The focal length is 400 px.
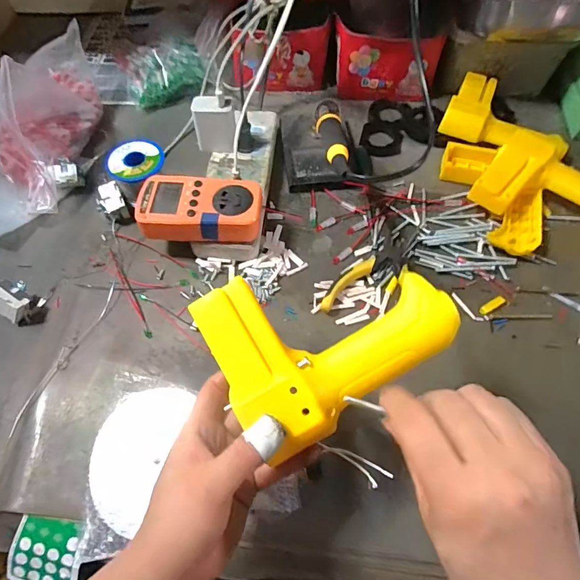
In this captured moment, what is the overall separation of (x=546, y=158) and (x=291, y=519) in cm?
46.6

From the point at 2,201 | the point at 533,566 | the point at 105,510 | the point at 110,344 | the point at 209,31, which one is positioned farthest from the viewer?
the point at 209,31

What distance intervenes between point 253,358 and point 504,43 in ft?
1.809

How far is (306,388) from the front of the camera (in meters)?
0.246

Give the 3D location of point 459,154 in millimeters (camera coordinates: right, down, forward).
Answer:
(207, -169, 531)

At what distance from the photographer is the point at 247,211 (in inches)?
16.08

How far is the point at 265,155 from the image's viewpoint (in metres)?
0.496

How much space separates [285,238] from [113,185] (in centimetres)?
21.3

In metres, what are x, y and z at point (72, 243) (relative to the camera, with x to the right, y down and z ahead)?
(-0.259, -0.055, 0.453)

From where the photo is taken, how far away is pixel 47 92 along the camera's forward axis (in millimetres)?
492

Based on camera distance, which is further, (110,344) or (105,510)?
(110,344)

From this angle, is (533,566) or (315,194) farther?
(315,194)

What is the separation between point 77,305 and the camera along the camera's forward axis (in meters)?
0.416

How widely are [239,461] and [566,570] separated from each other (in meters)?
0.157

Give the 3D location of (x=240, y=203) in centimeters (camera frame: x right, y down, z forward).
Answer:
(-5.3, -8.8, 41.0)

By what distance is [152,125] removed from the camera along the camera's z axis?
1.956 feet

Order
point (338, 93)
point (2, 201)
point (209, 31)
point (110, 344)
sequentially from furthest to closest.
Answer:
point (338, 93) > point (209, 31) > point (2, 201) > point (110, 344)

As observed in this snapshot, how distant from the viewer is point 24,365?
374mm

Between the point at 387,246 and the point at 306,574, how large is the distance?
325mm

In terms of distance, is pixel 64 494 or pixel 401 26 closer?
pixel 64 494

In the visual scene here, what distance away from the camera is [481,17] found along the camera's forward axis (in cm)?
52.2

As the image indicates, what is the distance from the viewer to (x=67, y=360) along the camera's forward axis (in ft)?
1.247

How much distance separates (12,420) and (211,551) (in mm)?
247
